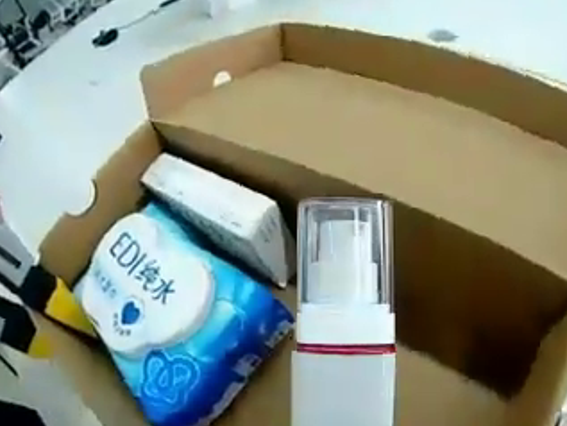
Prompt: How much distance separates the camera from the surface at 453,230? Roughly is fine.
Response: 15 cm

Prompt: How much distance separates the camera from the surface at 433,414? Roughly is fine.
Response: 17 cm

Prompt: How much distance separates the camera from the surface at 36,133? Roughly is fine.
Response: 62 cm

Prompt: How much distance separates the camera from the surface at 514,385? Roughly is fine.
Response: 17 cm

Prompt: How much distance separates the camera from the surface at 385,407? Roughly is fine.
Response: 9 cm

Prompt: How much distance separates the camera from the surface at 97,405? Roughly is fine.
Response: 15 cm

